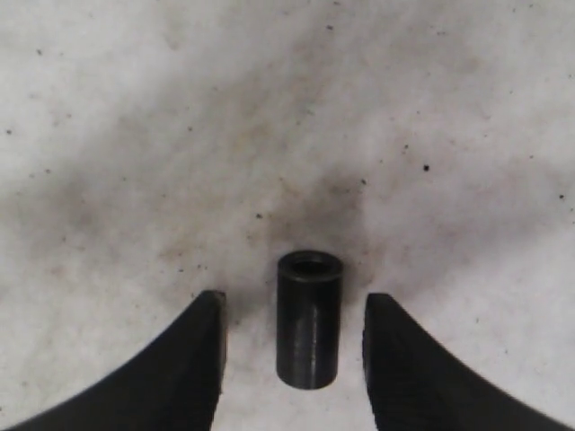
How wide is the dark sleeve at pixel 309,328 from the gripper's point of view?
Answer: 1.7 cm.
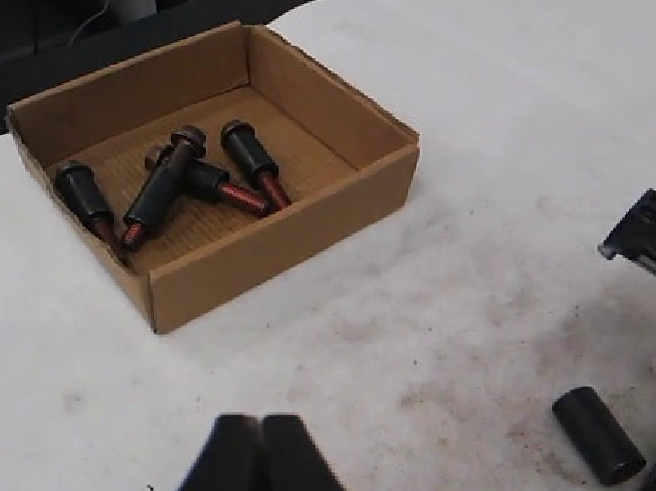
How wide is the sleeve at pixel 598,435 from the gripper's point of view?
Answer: 1.8 cm.
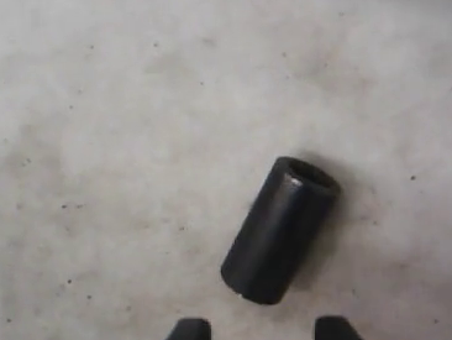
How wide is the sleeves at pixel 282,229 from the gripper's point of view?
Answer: 1.7 cm.
